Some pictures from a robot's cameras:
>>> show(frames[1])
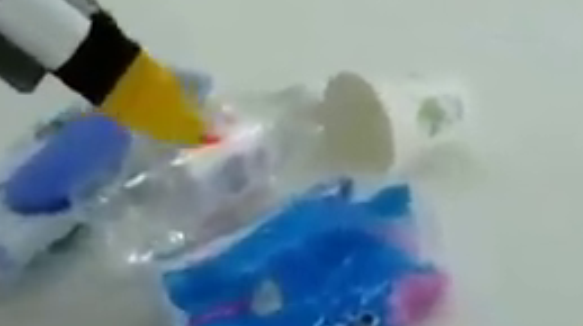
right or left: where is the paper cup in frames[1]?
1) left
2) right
2
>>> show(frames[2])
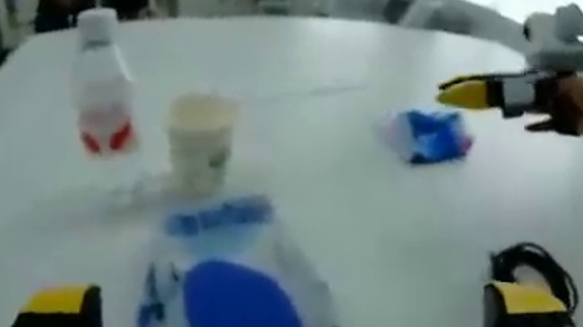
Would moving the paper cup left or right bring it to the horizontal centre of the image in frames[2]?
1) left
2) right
2
